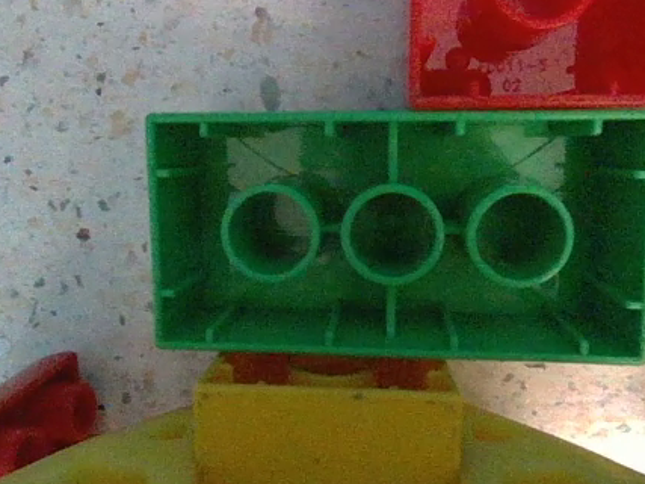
please estimate depth for the upturned green brick near [402, 235] 9.1 centimeters
what's the real distance the surface at [502, 3] to the upturned green brick near [402, 235] 3.6 centimeters
depth check: the surface at [127, 265] beyond the surface at [502, 3]? Yes
What distance separates the surface at [262, 212] from the camera? 9.4 centimeters
Guess how far the surface at [46, 18] is from the lens. 9.7 centimeters
how far is it the surface at [127, 265] to the surface at [262, 212] 2.7 centimeters
Looking at this photo, what's the depth of the surface at [429, 239]? 8.2 centimeters
